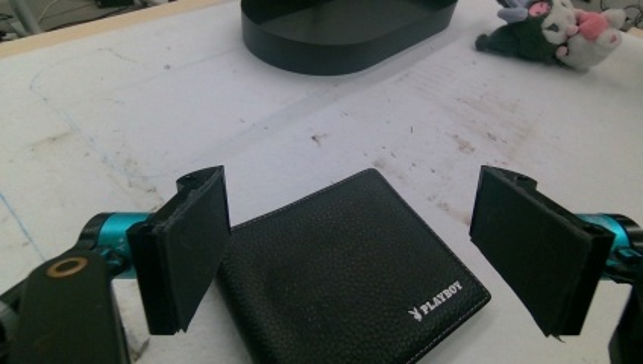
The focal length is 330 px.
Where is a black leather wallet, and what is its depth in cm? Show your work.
Location: (349, 290)
Endpoints: (240, 331), (443, 243)
Size in pixels = √((443 − 240)² + (331 − 243)²) = 221 px
Real size ≈ 11.1 cm
Distance = focal length × real size / size in pixels = 330 × 11.1 / 221 = 16.6 cm
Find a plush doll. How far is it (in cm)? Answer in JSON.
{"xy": [587, 47], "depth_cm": 33.7}
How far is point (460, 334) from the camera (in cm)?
16.1
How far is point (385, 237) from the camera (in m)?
0.18
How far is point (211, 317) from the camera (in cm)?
15.5
